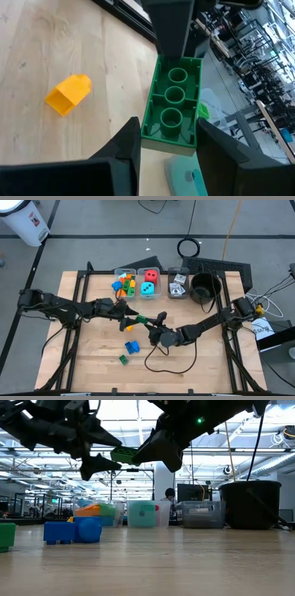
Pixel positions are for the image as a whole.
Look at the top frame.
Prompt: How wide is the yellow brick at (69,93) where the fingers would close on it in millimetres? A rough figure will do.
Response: Approximately 31 mm

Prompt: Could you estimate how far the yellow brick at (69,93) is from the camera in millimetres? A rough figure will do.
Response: Approximately 215 mm

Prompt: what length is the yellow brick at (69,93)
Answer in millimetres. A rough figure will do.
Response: Approximately 59 mm

